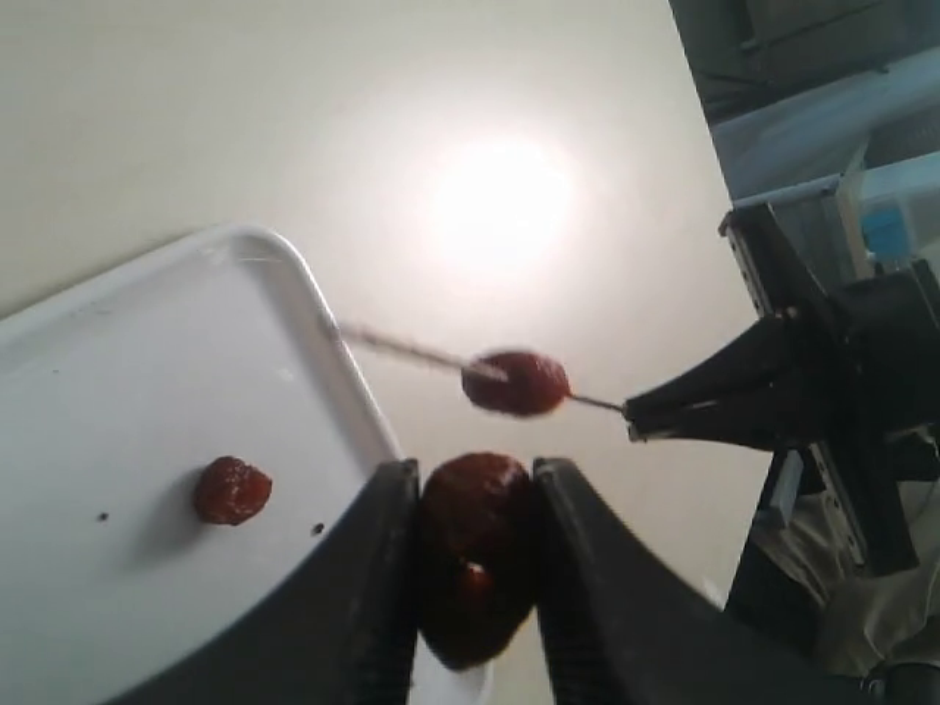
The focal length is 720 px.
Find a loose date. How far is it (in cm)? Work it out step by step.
Pixel: (234, 491)
Edge pixels: (198, 478), (260, 509)
Size in the image = sqrt((260 - 198)^2 + (509 - 478)^2) = 69 px
Real size: about 2.4 cm
Depth = focal length * real size / size in the image = 720 * 2.4 / 69 = 25.0 cm
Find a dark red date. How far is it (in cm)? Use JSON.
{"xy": [473, 552], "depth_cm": 9.9}
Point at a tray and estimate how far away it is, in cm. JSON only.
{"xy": [147, 381], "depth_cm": 25.5}
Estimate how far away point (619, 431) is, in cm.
53.8
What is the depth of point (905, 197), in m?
1.625
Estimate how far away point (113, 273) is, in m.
0.248
